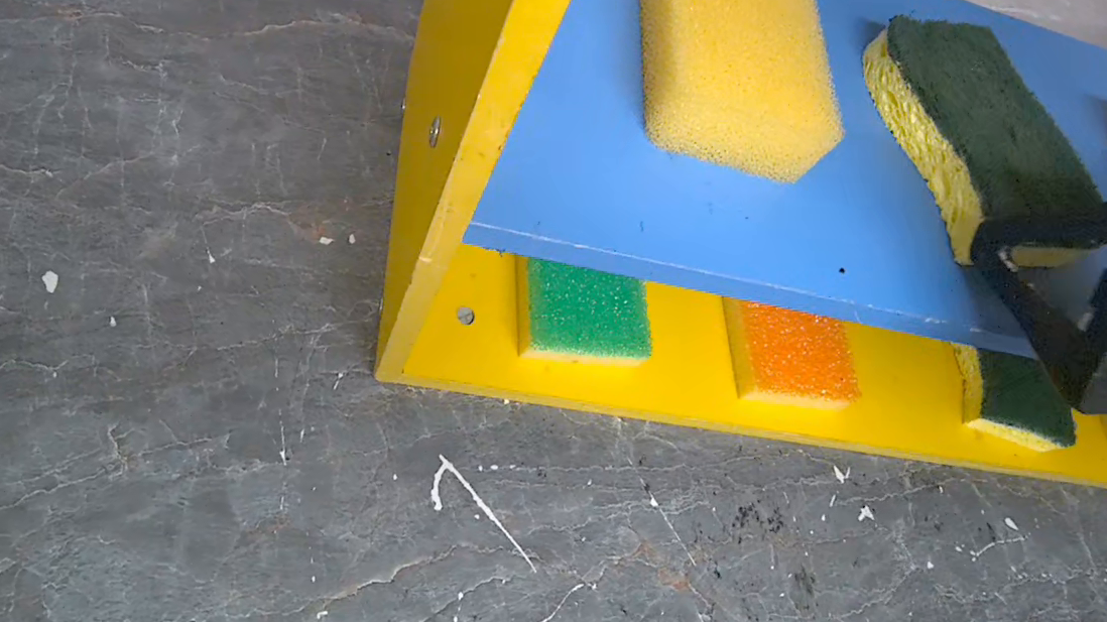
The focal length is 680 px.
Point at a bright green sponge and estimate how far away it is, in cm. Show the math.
Position in the image: (588, 311)
Edges: (526, 305), (648, 317)
Apparent size = √((648 - 526)² + (317 - 305)²) = 123 px
Physical size ≈ 6.8 cm
Depth = focal length × physical size / apparent size = 680 × 6.8 / 123 = 37.6 cm
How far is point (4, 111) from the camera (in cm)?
34.7
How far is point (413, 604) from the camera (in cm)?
30.9
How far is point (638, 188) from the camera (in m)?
0.25
